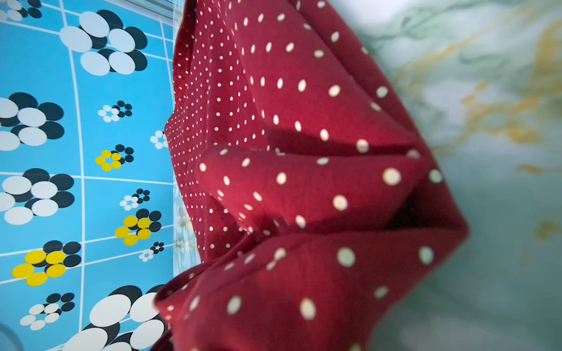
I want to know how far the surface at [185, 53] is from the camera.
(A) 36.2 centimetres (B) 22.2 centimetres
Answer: (B)
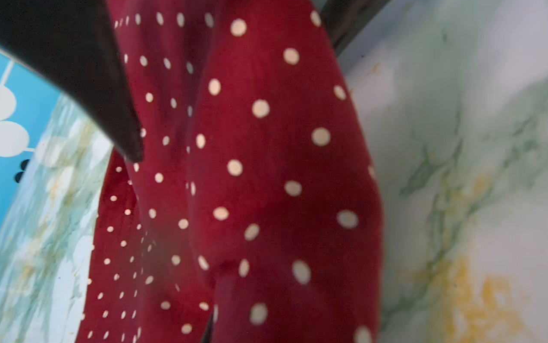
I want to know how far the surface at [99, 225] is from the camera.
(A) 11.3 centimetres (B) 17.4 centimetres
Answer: (B)
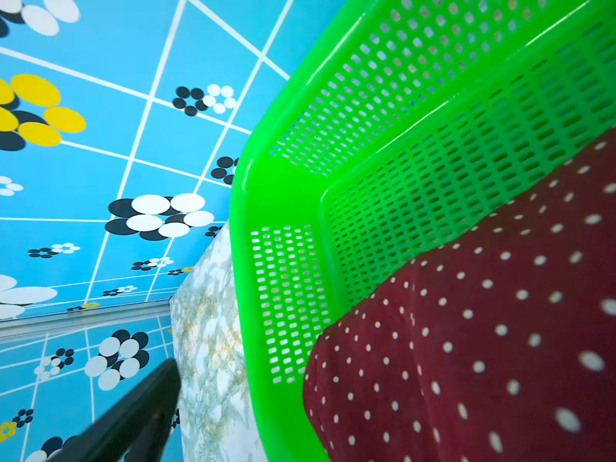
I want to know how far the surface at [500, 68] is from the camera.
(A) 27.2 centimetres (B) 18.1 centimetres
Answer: (B)
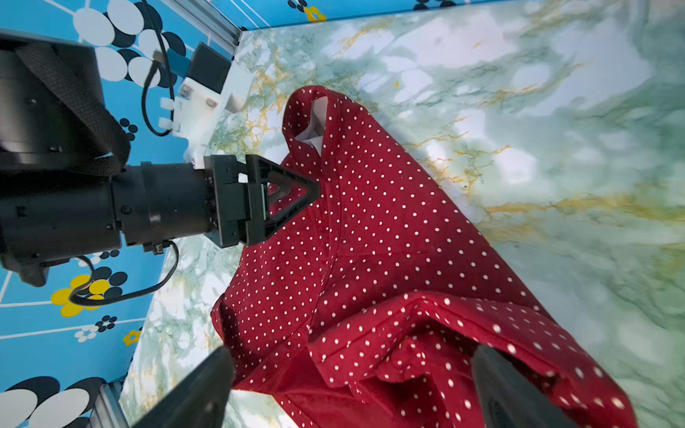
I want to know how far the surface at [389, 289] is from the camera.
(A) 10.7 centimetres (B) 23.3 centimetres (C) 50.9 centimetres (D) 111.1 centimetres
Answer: (B)
